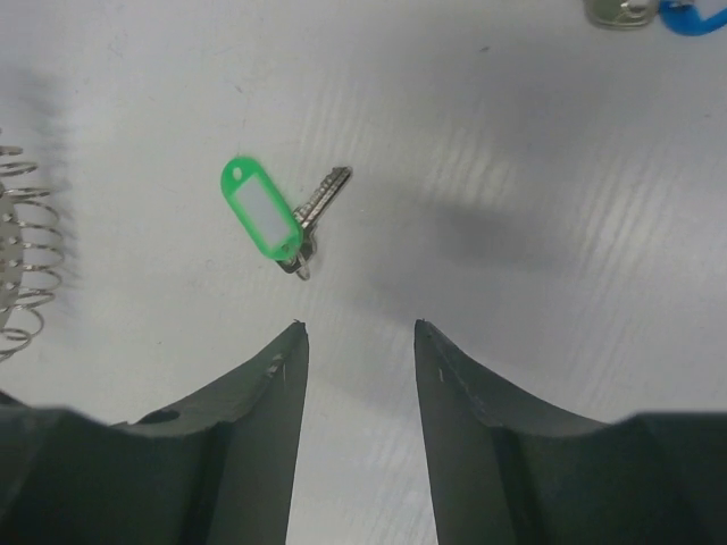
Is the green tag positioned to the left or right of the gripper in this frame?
left
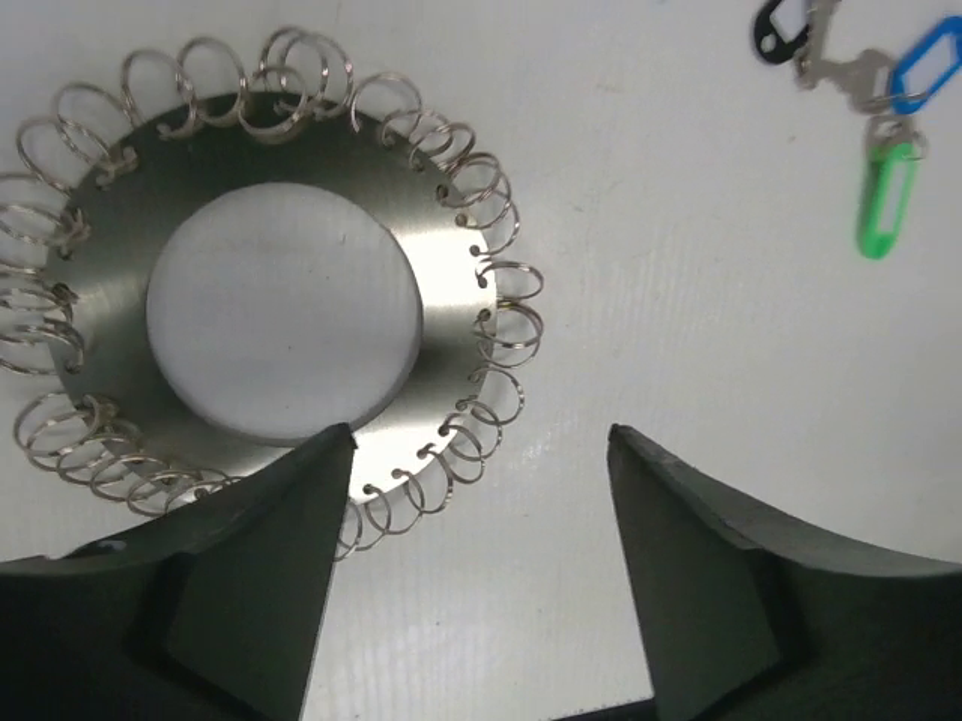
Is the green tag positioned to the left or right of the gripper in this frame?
right
